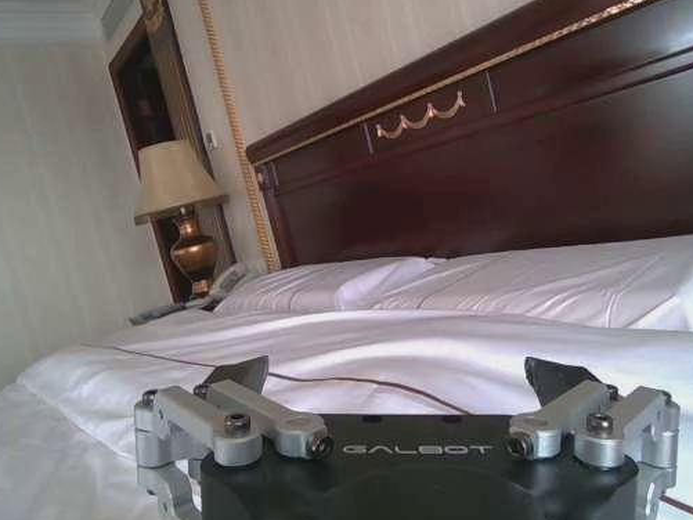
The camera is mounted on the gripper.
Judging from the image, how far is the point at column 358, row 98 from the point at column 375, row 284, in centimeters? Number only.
58.5
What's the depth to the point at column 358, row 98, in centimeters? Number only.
160.6
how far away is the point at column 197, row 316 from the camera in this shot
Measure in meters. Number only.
1.516
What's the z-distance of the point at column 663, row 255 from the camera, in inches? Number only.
32.4
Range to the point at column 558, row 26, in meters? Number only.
1.062
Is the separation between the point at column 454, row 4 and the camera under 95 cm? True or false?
false
